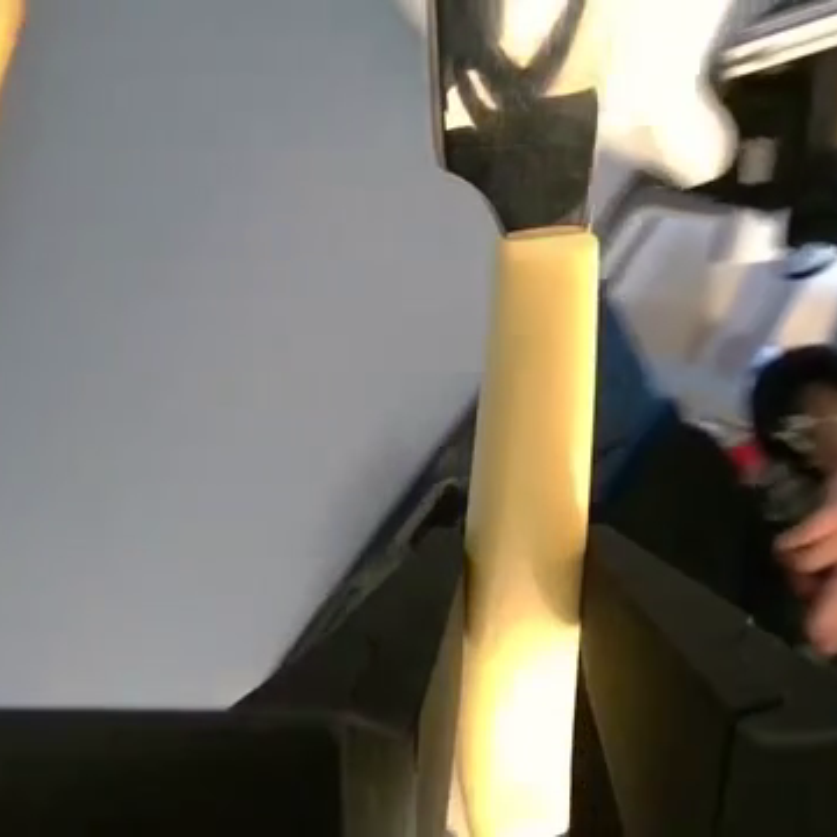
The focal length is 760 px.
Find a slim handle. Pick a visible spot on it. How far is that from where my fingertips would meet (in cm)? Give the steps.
Where the fingertips would meet: pixel (516, 558), depth ≈ 11.0 cm
Slim handle: pixel (535, 415), depth ≈ 9.0 cm
Ahead = object depth - fingertip depth = 9.0 - 11.0 = -2.0 cm
Right of the fingertips ≈ 0.1 cm
Down from the fingertips ≈ -2.0 cm
Total distance = sqrt(ahead^2 + right^2 + down^2) = sqrt((-2.0)^2 + 0.1^2 + (-2.0)^2) = 2.8 cm
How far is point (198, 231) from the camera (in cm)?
20.0
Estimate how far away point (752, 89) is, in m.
0.548
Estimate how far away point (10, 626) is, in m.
0.208
